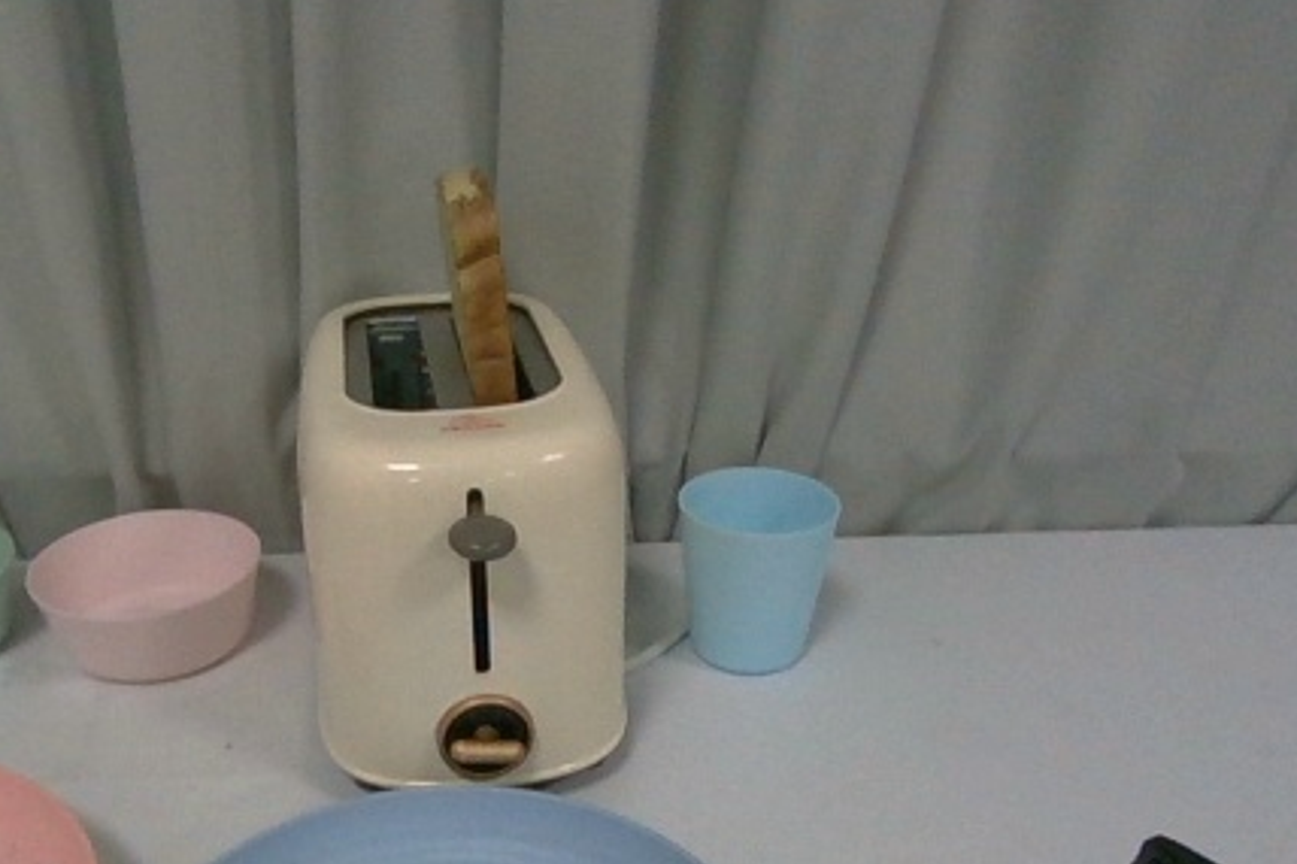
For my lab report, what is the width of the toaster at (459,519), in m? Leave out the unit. 0.128
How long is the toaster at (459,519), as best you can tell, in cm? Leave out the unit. 18.5
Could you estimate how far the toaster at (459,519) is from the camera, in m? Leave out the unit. 0.443
